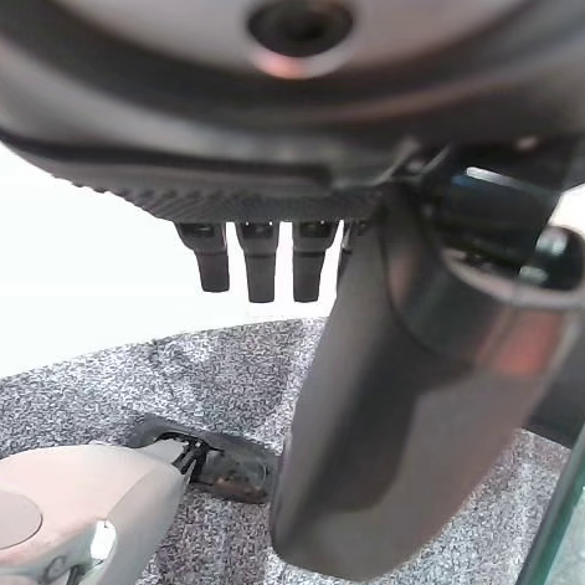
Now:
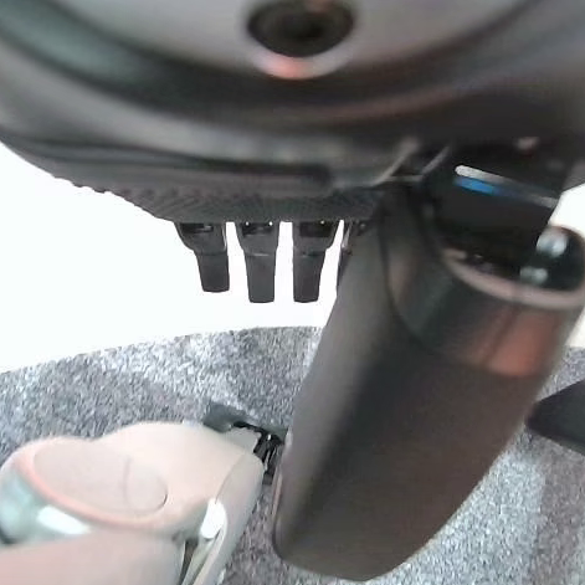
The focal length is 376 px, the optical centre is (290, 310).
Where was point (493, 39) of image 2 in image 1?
on the gripper
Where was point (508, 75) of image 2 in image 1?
on the gripper
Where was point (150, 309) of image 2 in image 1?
[62, 328]
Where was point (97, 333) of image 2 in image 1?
[5, 359]
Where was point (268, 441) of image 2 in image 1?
[197, 450]
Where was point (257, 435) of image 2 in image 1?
[184, 444]
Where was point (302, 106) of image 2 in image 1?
on the gripper
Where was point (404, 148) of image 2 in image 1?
on the gripper
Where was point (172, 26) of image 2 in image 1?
on the gripper
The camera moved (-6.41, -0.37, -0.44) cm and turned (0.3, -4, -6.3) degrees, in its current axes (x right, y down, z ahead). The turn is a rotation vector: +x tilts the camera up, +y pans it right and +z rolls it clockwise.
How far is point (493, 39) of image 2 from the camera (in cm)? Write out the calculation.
Match in image 1: it moves with the camera, so can't triangulate
Estimated depth ≈ 4.2 cm
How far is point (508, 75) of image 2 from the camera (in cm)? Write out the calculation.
Match in image 1: it moves with the camera, so can't triangulate
Estimated depth ≈ 4.4 cm
